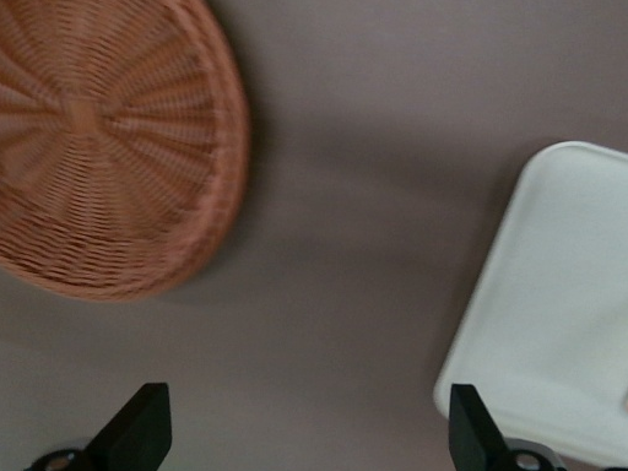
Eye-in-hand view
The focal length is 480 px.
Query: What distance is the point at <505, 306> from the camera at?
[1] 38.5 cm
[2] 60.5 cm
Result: [1] 38.5 cm
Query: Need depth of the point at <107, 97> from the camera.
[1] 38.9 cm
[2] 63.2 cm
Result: [1] 38.9 cm
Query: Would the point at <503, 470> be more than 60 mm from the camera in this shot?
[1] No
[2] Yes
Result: [2] Yes
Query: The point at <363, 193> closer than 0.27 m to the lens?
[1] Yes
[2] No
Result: [2] No
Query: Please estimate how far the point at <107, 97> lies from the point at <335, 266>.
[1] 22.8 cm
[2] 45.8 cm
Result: [1] 22.8 cm
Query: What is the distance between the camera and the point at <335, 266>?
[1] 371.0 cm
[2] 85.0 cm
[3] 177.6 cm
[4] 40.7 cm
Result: [4] 40.7 cm
